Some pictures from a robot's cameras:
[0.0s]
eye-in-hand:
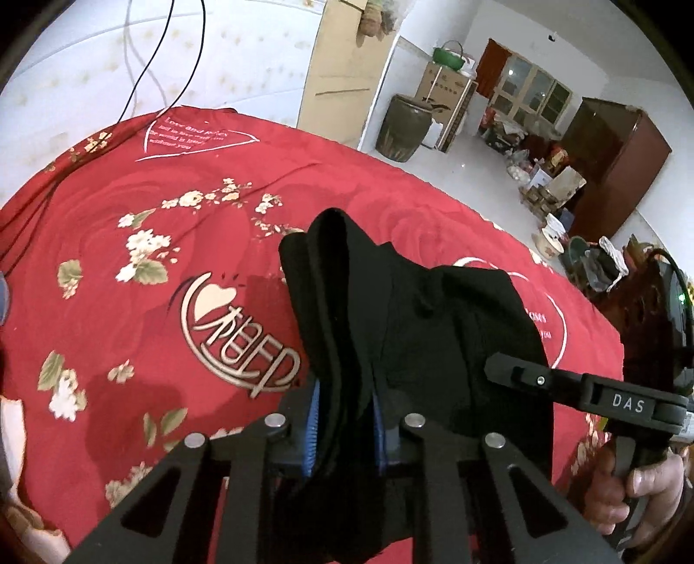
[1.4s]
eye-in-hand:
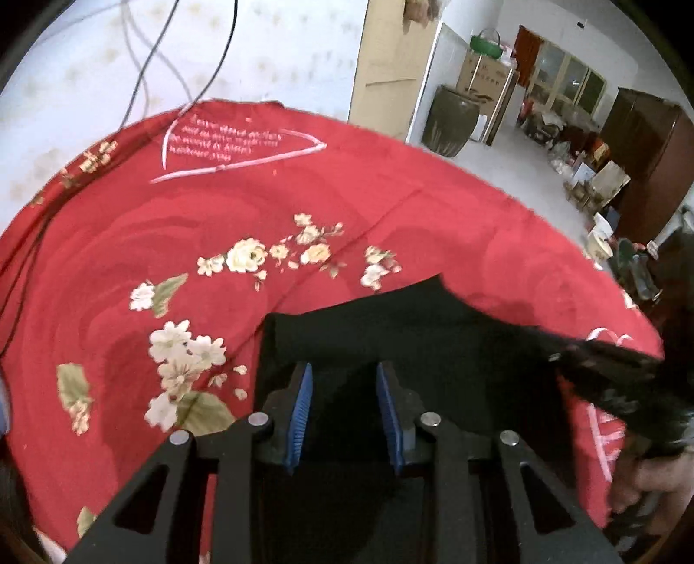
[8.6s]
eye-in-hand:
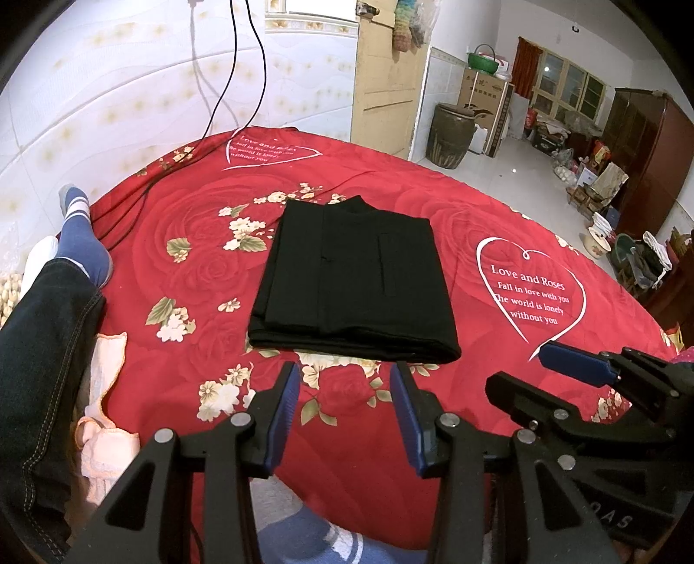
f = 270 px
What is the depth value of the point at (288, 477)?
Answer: 17.6 cm
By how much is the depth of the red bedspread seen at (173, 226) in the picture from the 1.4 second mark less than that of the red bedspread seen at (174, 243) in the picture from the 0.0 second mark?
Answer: 3.6 cm
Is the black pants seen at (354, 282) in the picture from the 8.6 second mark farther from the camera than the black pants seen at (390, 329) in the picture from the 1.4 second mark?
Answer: yes
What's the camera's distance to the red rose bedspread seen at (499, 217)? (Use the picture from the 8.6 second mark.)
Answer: 42.5 cm
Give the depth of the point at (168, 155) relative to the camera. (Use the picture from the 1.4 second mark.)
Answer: 22.2 cm
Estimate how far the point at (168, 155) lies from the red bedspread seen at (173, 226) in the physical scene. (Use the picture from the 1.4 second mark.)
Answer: 12.3 cm
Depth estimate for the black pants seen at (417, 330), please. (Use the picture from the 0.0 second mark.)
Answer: 15.6 cm
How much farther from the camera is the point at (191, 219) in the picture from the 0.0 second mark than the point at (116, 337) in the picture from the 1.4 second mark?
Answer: 11.0 cm
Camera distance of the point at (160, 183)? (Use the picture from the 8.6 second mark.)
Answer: 39.0 cm
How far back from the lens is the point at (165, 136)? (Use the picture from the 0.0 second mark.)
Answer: 30.7 cm
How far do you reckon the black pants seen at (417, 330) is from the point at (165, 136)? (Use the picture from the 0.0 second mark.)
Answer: 46.6 cm
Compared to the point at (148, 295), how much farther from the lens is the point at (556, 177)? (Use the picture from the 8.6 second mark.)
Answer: 201.7 cm
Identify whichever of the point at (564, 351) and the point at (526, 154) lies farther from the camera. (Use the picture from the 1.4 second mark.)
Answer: the point at (526, 154)
